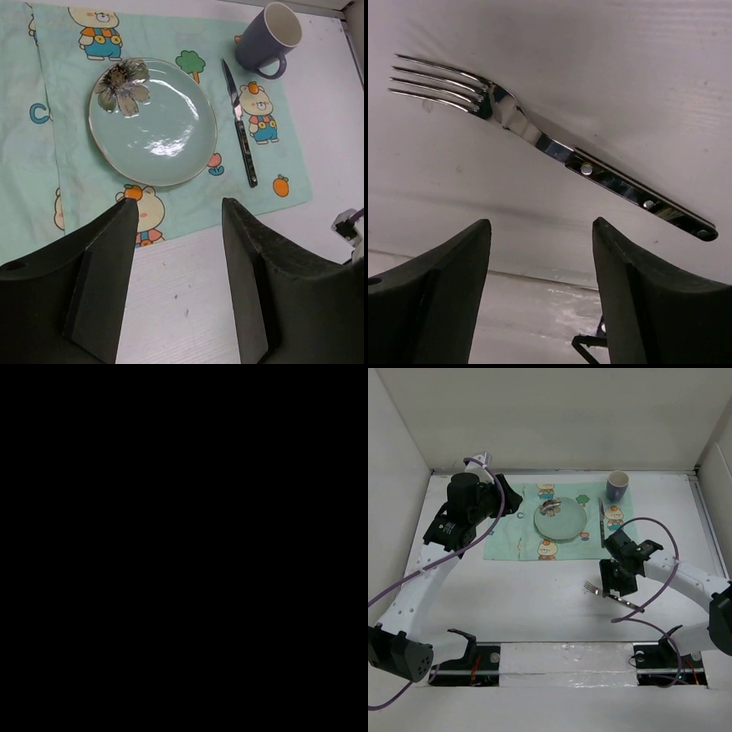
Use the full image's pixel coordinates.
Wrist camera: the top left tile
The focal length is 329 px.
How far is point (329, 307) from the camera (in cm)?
4.2
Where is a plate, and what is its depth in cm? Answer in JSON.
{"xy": [155, 126], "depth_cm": 48.9}
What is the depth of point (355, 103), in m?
0.739
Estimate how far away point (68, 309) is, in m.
0.067
